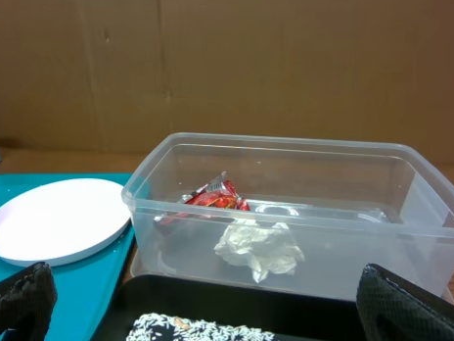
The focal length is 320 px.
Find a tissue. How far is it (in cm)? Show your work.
Position in the image: (261, 248)
Edge pixels: (228, 225), (294, 268)
Span in the image = √((294 - 228)² + (268 - 225)²) = 79 px
Physical span ≈ 7.6 cm
Depth = focal length × physical span / span in the image = 320 × 7.6 / 79 = 30.8 cm
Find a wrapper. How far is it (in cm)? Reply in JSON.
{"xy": [212, 193], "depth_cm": 41.5}
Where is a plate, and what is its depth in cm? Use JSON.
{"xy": [56, 220], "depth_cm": 43.1}
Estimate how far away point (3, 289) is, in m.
0.074
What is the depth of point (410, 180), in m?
0.366
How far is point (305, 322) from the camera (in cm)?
26.4
